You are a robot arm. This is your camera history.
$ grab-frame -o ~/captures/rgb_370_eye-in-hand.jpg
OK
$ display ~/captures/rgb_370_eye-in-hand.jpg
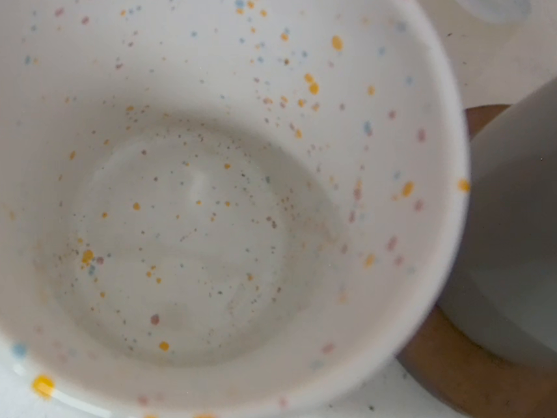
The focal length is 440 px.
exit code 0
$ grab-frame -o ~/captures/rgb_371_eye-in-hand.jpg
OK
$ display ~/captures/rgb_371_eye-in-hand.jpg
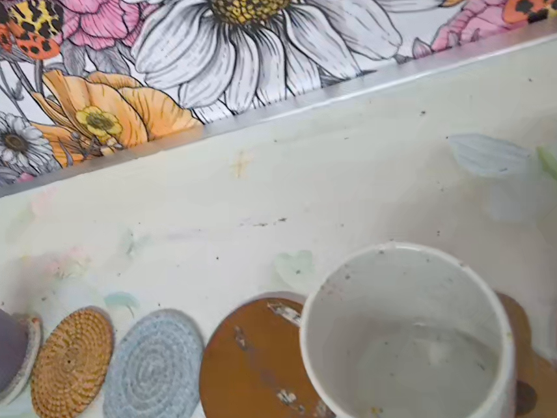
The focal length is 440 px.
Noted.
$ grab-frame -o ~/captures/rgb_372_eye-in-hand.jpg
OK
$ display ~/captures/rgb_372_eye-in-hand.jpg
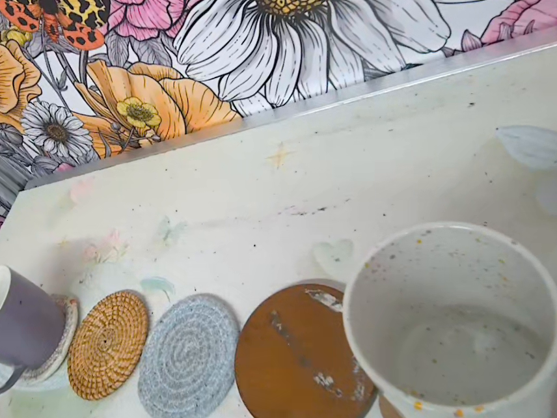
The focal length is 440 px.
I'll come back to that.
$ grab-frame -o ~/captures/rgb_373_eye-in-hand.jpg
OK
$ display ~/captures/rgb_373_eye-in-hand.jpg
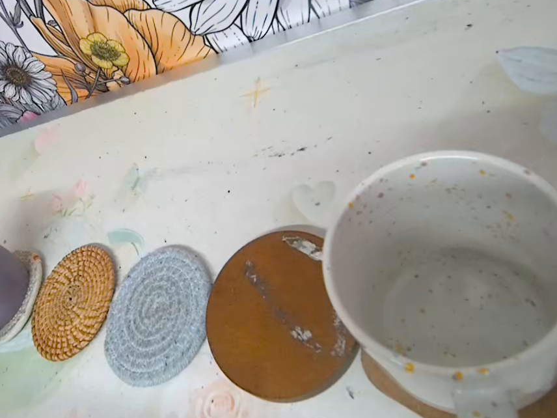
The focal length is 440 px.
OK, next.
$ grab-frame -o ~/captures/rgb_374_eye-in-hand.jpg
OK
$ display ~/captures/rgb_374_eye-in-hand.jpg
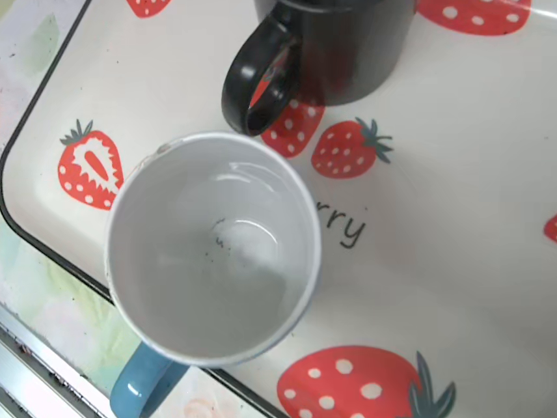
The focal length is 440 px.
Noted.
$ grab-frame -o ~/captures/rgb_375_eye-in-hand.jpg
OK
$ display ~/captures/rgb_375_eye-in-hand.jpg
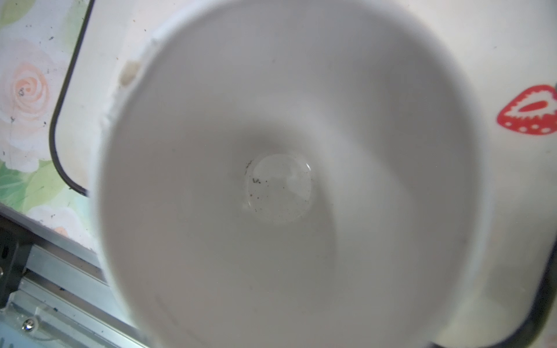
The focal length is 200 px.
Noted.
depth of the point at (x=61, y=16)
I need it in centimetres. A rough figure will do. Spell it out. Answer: Seventeen centimetres.
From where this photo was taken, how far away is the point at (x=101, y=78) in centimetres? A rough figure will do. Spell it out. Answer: Sixteen centimetres.
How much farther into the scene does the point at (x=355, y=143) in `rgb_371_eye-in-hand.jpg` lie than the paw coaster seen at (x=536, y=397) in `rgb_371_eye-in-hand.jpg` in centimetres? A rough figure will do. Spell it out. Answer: Fifteen centimetres.
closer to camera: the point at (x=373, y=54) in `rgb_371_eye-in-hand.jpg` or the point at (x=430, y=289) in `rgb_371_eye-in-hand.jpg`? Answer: The point at (x=430, y=289) in `rgb_371_eye-in-hand.jpg`.
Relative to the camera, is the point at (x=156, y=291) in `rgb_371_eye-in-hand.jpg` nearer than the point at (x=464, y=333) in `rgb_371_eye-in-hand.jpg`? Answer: No.
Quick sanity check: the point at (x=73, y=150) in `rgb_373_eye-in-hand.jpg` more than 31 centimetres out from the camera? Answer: Yes.
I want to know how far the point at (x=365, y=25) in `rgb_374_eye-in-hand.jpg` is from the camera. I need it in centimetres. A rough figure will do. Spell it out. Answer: Twenty centimetres.
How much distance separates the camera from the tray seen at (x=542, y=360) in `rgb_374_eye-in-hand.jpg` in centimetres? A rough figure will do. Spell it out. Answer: Twenty-five centimetres.
